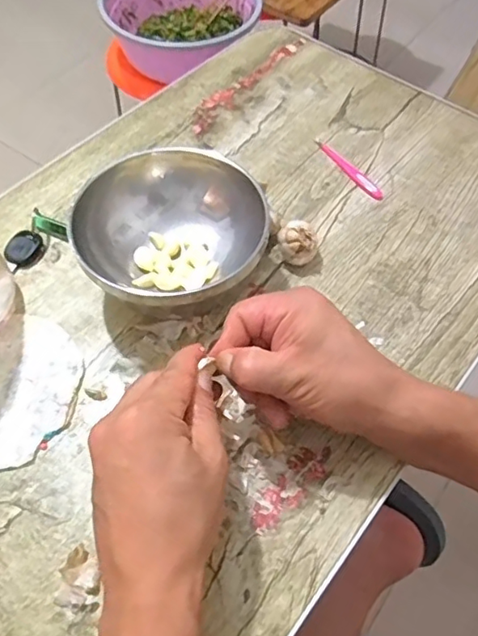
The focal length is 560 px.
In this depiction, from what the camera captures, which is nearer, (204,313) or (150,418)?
(150,418)

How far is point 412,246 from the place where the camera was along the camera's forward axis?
0.496 metres

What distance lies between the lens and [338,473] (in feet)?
1.243

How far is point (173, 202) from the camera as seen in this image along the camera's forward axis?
45.7cm

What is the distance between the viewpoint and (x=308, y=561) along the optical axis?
1.145 feet

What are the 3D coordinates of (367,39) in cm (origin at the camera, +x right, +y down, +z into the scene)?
(45.9, -98.5, 200.6)

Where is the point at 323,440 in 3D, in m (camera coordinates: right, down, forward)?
(0.061, 0.088, 0.394)

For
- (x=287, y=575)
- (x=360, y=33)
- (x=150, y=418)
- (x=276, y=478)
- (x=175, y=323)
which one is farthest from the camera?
(x=360, y=33)

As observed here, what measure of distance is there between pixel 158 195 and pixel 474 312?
0.899ft

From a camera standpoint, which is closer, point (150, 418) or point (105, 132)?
point (150, 418)

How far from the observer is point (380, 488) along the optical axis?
372 millimetres

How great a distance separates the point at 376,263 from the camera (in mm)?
486

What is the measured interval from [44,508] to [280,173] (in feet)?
1.188

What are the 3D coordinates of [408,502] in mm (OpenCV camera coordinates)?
(180, 195, 573)

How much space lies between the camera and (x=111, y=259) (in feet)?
1.390

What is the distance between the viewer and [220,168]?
0.456m

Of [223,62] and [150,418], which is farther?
[223,62]

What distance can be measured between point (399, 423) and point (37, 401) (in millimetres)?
256

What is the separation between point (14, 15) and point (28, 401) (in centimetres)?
225.1

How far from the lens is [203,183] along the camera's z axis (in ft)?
1.494

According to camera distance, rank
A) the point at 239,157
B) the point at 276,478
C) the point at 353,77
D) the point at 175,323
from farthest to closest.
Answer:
the point at 353,77
the point at 239,157
the point at 175,323
the point at 276,478

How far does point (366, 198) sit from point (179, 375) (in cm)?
29.4

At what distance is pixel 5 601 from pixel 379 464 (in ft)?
0.834
